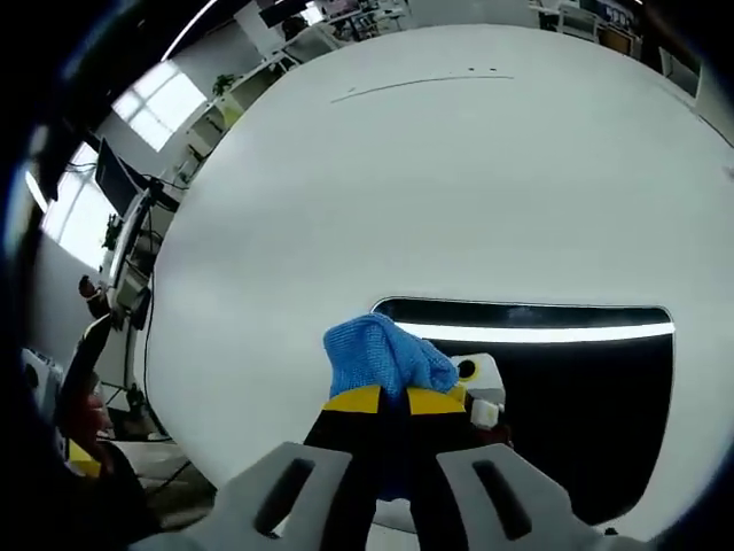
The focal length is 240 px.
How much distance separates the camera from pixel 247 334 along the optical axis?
0.19 meters

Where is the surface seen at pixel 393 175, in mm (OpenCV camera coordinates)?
(13, -94, 202)

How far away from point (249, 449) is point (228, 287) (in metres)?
0.17

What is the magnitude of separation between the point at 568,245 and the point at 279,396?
0.24 m

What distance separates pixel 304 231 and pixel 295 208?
0.04 m

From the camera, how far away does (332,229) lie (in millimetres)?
201

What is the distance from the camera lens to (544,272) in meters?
0.13

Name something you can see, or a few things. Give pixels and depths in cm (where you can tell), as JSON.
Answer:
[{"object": "broad white round table", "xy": [436, 184], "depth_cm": 18.3}, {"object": "bunched blue woven cleaning cloth", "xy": [382, 357], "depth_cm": 11.2}, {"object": "dark rectangular mirror", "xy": [574, 402]}]

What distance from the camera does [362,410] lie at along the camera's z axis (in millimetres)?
83

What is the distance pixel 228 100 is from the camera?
2147mm

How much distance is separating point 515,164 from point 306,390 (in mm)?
245

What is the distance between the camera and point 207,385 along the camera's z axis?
0.19m

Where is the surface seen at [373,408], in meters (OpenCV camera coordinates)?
(-0.002, 0.050, 0.084)

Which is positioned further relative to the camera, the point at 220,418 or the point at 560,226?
the point at 220,418

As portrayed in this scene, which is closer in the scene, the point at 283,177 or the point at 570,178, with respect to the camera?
the point at 570,178

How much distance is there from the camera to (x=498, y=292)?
0.449ft

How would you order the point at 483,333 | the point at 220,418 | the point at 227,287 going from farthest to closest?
the point at 227,287 → the point at 220,418 → the point at 483,333

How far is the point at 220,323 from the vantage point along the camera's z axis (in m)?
0.21
